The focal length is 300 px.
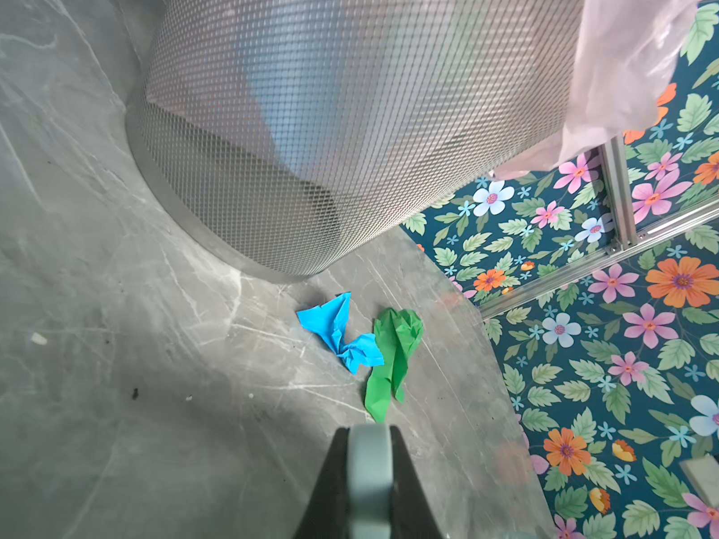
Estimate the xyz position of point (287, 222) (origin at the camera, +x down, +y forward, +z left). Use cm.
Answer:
(-3.2, 22.3, 5.2)

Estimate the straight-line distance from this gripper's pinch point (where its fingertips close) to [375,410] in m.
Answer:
0.216

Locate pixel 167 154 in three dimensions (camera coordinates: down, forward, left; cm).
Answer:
(-7.2, 20.7, 12.8)

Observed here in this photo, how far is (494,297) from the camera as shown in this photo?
88.4 centimetres

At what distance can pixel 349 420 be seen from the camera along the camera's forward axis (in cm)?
26.4

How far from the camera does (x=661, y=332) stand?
0.638 meters

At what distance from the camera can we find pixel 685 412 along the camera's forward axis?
1.848ft

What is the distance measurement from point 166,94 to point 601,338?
909mm

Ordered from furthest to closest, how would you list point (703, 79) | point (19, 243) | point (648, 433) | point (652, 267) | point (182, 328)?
point (652, 267)
point (648, 433)
point (703, 79)
point (182, 328)
point (19, 243)

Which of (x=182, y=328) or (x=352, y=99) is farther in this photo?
(x=182, y=328)

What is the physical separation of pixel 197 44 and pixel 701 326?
938mm

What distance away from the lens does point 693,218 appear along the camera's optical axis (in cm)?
66.9

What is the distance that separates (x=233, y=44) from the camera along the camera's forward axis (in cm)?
16.7

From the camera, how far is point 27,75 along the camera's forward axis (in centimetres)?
18.7

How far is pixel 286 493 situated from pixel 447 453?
9.82 inches

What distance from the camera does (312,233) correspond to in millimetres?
237

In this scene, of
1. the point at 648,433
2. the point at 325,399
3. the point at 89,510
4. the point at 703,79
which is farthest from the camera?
the point at 648,433

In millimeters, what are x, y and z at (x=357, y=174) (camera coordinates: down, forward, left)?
(-56, 191, 1)

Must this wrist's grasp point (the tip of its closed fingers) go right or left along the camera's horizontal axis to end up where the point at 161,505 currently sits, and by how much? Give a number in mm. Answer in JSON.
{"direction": "left", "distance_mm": 96}

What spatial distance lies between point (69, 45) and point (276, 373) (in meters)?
0.260

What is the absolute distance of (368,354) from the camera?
0.269 metres

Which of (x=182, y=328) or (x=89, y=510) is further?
(x=182, y=328)

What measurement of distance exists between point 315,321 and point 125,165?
0.566 feet

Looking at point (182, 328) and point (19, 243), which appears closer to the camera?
point (19, 243)

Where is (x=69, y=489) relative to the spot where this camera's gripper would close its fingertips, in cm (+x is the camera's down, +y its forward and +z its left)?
(3.2, 3.1, 12.0)

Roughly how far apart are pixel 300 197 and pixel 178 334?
0.111 metres

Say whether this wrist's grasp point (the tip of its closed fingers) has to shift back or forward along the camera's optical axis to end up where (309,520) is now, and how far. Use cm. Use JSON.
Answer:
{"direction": "back", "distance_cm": 3.2}
